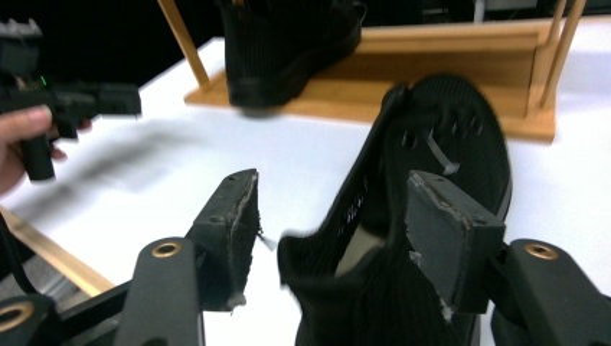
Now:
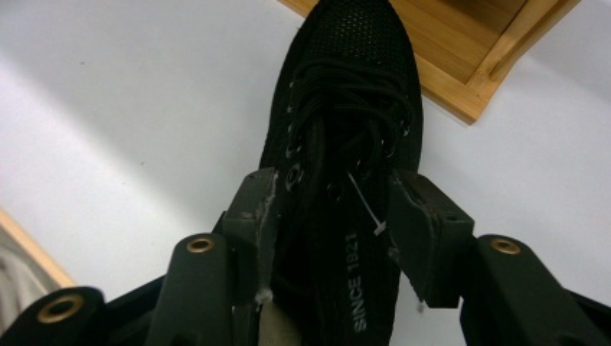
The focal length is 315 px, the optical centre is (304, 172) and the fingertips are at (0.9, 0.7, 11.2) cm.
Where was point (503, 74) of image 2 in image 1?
[552, 102]
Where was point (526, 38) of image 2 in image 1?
[550, 79]
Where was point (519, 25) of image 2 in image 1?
[539, 76]
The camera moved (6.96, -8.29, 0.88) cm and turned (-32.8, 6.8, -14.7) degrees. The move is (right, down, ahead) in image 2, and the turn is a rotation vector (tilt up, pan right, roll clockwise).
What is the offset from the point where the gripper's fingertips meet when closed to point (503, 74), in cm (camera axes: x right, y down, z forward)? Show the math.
In image 1: (552, 102)
Lens distortion: small
Without the rotation = (552, 102) rotated by (32.8, -6.8, 14.7) degrees = (588, -35)
Shift in y = -35 - 74 = -109 px
Pixels from centre = -35 - 172 = -207 px
Depth = (focal length × move down - pixels from centre × move ahead) / shift = (315 × (-8.29) - (-207) × 0.88) / (-109) = (-2611.35 - (-182.16)) / (-109) = -2429.19 / (-109) = 22.3 cm
Right of the camera ≈ 14.3 cm
Down from the camera ≈ -7.1 cm
Offset = (right, down, depth) - fingertips = (14.3, -7.1, 22.3) - (0.9, 0.7, 11.2) = (13.4, -7.8, 11.1) cm
Is that point where the fingertips would close? no
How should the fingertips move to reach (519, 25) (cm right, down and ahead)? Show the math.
In image 1: (539, 76)
Lens distortion: small
Without the rotation = (539, 76) rotated by (32.8, -6.8, 14.7) degrees = (599, -77)
Shift in y = -77 - 25 = -102 px
Pixels from centre = -77 - 172 = -249 px
Depth = (focal length × move down - pixels from centre × move ahead) / shift = (315 × (-8.29) - (-249) × 0.88) / (-102) = (-2611.35 - (-219.12)) / (-102) = -2392.23 / (-102) = 23.5 cm
Right of the camera ≈ 16.3 cm
Down from the camera ≈ -11.1 cm
Offset = (right, down, depth) - fingertips = (16.3, -11.1, 23.5) - (0.9, 0.7, 11.2) = (15.4, -11.8, 12.3) cm
Is that point where the fingertips would close? no
